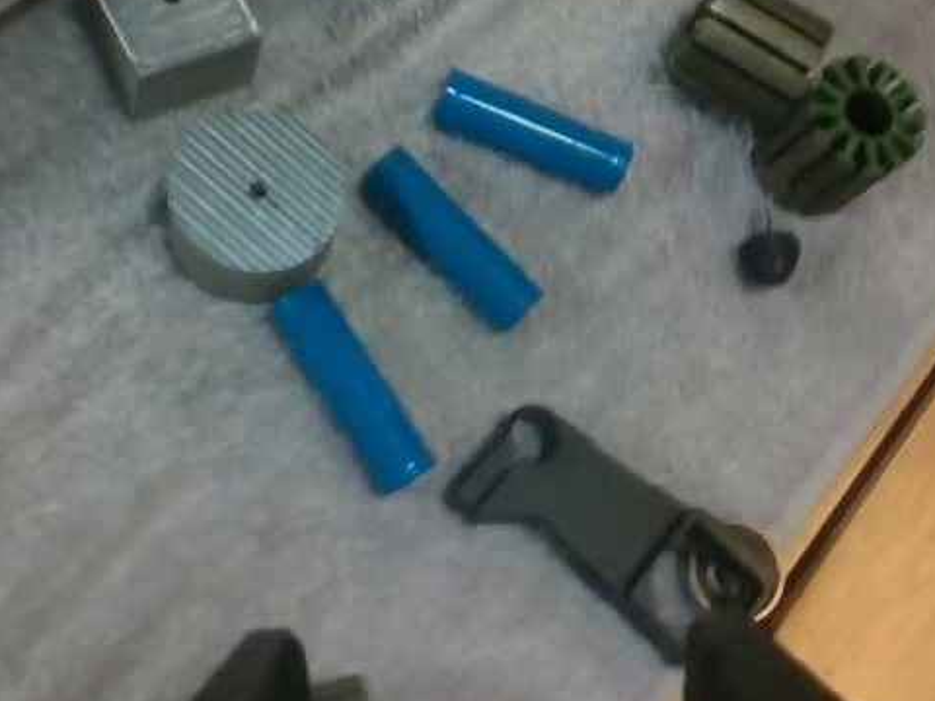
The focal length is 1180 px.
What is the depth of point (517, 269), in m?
0.361
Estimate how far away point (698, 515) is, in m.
0.349
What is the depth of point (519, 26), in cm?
40.1
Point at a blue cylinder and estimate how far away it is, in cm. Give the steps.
Position in the image: (328, 351)
Edge pixels: (292, 292), (411, 482)
Size in the image = sqrt((411 - 292)**2 + (482 - 292)**2) = 224 px
Real size ~ 6.4 cm
Depth = focal length * real size / size in the image = 1180 * 6.4 / 224 = 33.7 cm
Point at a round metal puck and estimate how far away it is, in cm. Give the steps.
Position in the image: (256, 185)
Edge pixels: (256, 110), (256, 302)
Size in the image = 302 - 110 = 192 px
Real size ~ 5.5 cm
Depth = focal length * real size / size in the image = 1180 * 5.5 / 192 = 33.8 cm
